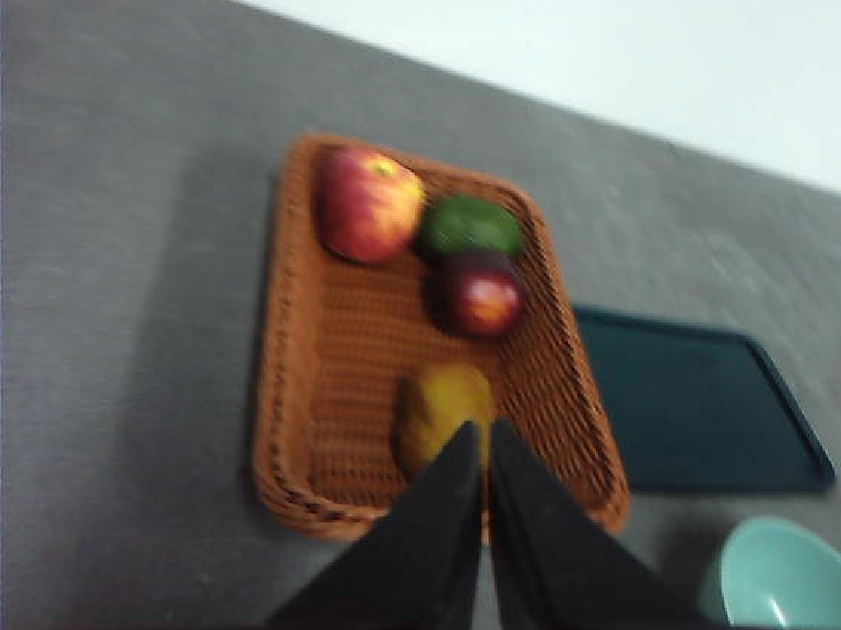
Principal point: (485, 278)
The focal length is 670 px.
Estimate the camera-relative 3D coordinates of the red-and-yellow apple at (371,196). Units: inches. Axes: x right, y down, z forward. -2.9, -2.0, 16.9
